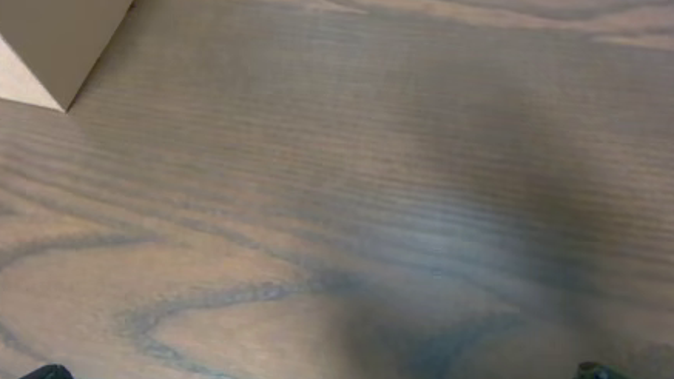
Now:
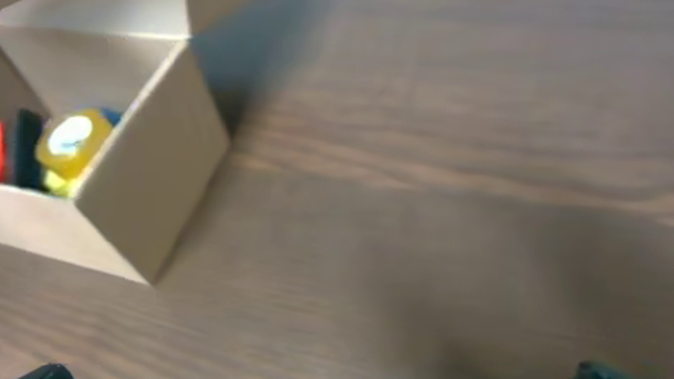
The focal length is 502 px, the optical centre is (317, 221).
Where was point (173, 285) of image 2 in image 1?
[90, 111]
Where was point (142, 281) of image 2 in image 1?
[56, 107]
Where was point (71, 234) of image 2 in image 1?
out of view
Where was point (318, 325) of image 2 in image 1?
[247, 143]
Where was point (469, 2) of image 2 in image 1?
out of view
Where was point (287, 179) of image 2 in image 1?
[216, 4]
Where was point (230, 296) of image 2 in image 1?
[153, 119]
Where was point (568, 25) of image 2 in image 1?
out of view
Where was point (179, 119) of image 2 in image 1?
out of view
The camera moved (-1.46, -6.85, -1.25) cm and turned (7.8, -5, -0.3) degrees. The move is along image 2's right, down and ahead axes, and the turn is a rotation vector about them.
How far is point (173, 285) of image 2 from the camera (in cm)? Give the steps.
In image 1: (90, 111)
Lens distortion: small
Without the rotation = (90, 111) rotated by (-7.8, 5, 0.3) degrees = (145, 182)
Shift in y = 182 - 285 = -103 px
Pixels from centre = 182 - 221 = -39 px
Depth = (focal length * move down - pixels from centre * move ahead) / shift = (502 * (-6.85) - (-39) * (-1.25)) / (-103) = (-3438.7 - 48.75) / (-103) = -3487.45 / (-103) = 33.9 cm
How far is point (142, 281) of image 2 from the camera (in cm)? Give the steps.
In image 1: (56, 107)
Lens distortion: small
Without the rotation = (56, 107) rotated by (-7.8, 5, 0.3) degrees = (114, 179)
Shift in y = 179 - 281 = -102 px
Pixels from centre = 179 - 221 = -42 px
Depth = (focal length * move down - pixels from centre * move ahead) / shift = (502 * (-6.85) - (-42) * (-1.25)) / (-102) = (-3438.7 - 52.5) / (-102) = -3491.2 / (-102) = 34.2 cm
